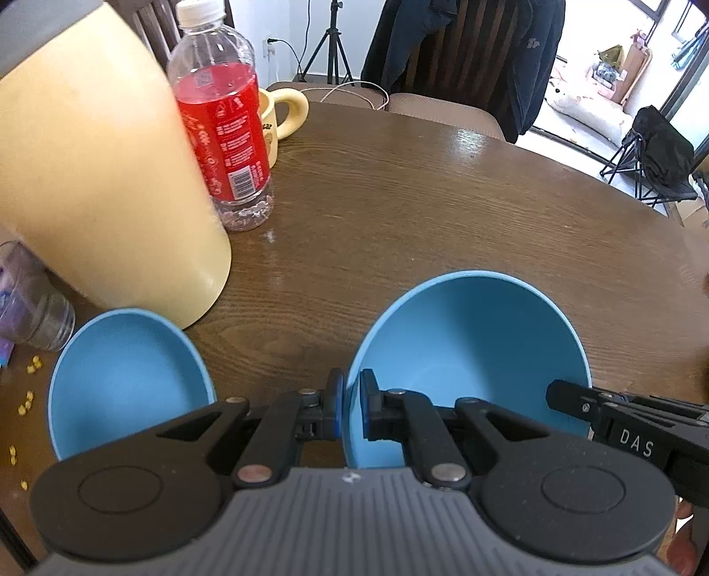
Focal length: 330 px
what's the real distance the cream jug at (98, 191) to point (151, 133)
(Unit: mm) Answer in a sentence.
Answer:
The distance separating the cream jug at (98, 191) and point (151, 133) is roughly 41 mm.
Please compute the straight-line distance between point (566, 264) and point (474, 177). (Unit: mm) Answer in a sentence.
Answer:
The Euclidean distance from point (566, 264) to point (474, 177) measures 156 mm.
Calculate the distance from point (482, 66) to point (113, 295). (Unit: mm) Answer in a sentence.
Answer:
The 3D distance between point (482, 66) and point (113, 295) comes to 1063 mm.
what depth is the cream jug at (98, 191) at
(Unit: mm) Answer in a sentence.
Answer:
The estimated depth of the cream jug at (98, 191) from the camera is 122 mm.
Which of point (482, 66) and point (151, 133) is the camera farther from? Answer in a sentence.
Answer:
Looking at point (482, 66) and point (151, 133), the one further back is point (482, 66).
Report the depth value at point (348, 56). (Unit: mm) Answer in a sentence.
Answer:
In this image, the depth of point (348, 56) is roughly 1231 mm.
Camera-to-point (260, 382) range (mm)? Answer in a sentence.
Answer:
Measured from the camera, point (260, 382) is 257 mm away.
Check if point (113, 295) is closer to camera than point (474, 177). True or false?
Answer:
True.
